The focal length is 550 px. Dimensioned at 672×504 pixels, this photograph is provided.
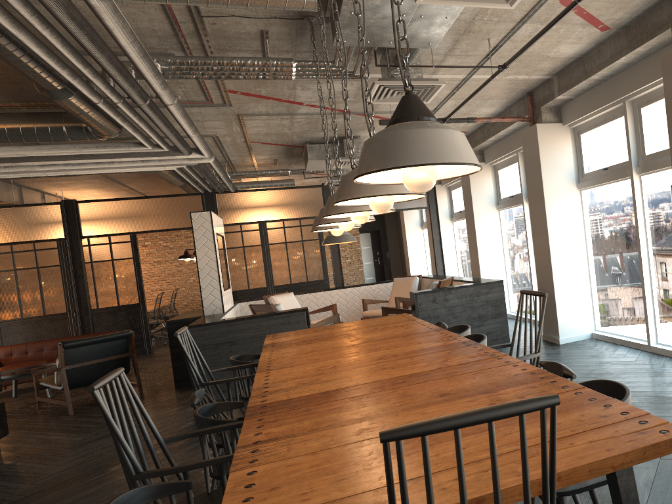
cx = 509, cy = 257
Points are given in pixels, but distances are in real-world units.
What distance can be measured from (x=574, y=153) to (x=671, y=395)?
350 centimetres

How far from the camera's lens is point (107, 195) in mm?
10837

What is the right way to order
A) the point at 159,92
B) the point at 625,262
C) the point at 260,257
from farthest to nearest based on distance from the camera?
1. the point at 260,257
2. the point at 625,262
3. the point at 159,92

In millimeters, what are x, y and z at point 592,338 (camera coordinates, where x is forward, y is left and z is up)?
(6755, -1032, -1000)

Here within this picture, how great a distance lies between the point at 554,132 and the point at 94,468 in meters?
5.40

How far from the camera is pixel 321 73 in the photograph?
457cm

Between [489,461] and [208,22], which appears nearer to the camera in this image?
[489,461]

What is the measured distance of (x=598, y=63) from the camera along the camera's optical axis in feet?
17.6

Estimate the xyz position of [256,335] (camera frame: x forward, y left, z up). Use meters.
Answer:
(5.90, 2.72, -0.84)

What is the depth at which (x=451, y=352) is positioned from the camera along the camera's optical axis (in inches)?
113

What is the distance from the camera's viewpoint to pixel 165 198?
362 inches

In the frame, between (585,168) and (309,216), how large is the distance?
18.7 ft

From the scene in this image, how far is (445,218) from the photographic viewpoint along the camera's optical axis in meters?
11.9

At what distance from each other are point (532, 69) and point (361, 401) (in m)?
4.54

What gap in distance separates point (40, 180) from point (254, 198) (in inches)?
122

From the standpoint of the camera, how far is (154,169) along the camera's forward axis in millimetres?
6933

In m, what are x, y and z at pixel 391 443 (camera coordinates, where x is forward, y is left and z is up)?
(1.61, 0.35, -0.55)

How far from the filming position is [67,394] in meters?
5.85

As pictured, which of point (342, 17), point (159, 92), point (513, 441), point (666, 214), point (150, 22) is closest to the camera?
point (513, 441)

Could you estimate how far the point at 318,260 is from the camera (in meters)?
11.1

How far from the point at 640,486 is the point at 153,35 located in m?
4.44

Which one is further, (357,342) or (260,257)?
(260,257)

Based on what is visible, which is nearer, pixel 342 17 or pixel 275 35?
pixel 342 17
